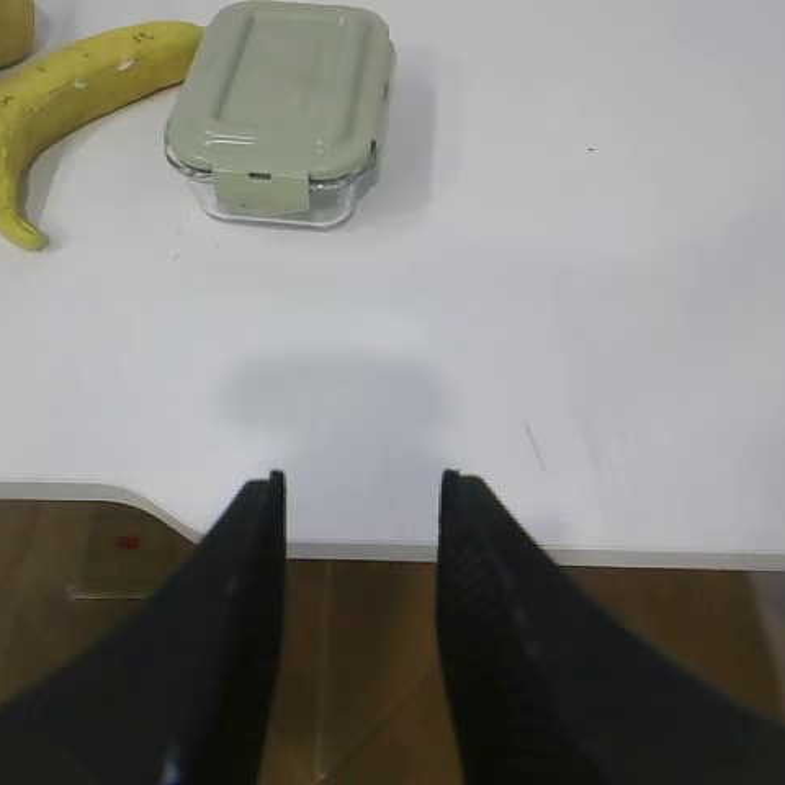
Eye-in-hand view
For the arm to point straight at the banana seen at [98, 74], its up/down shift in the gripper's own frame is 1.3in up.
In the photo, the banana seen at [98, 74] is found to the left of the gripper.
The planar move that aligns the end effector with the green lid seen at [282, 107] is 1.3in to the left and 0.9in up.
Along the camera's viewing axis, the banana seen at [98, 74] is 18.1in out.
Only counting the approach direction, the green lid seen at [282, 107] is forward of the fingertip plane by 12.4in.
